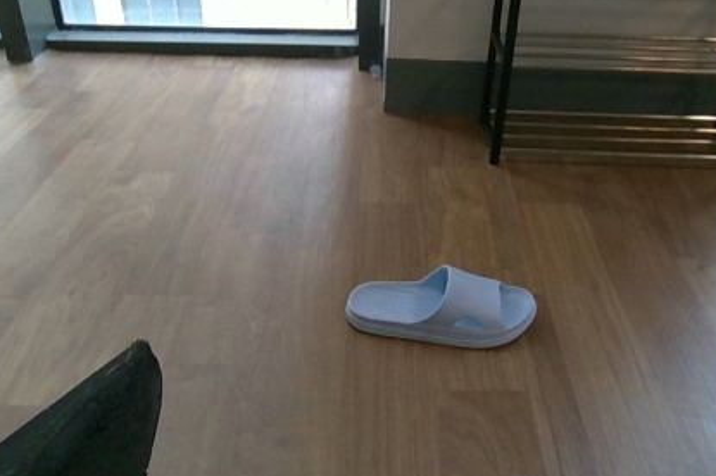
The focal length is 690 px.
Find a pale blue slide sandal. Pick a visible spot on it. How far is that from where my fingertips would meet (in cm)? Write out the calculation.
Where the fingertips would meet: pixel (432, 366), depth ≈ 10.2 cm
Pale blue slide sandal: pixel (459, 307), depth ≈ 82.2 cm
Ahead = object depth − fingertip depth = 82.2 − 10.2 = 72.0 cm
Right of the fingertips ≈ 9.6 cm
Down from the fingertips ≈ 8.1 cm
Straight-line distance = √(ahead² + right² + down²) = √(72.0² + 9.6² + 8.1²) = 73.1 cm
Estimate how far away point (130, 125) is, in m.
1.374
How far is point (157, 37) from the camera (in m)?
1.787
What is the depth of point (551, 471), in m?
0.689
